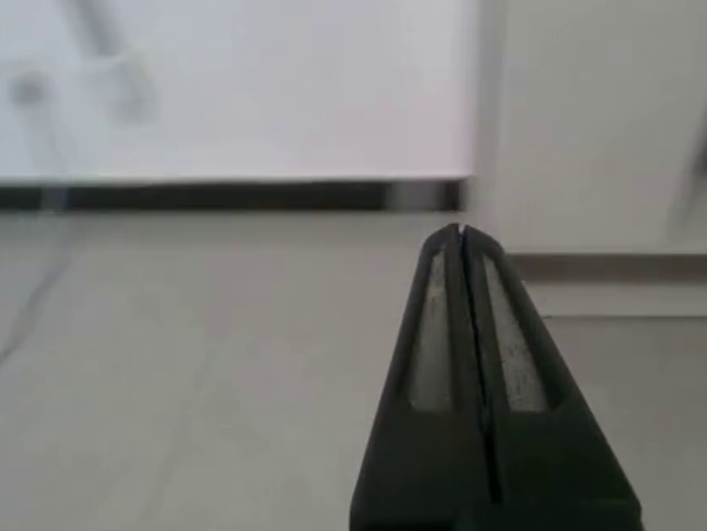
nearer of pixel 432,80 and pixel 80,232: pixel 432,80
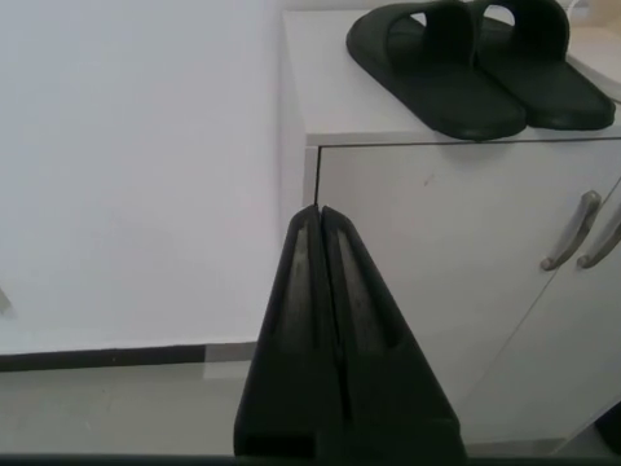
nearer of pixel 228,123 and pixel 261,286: pixel 228,123
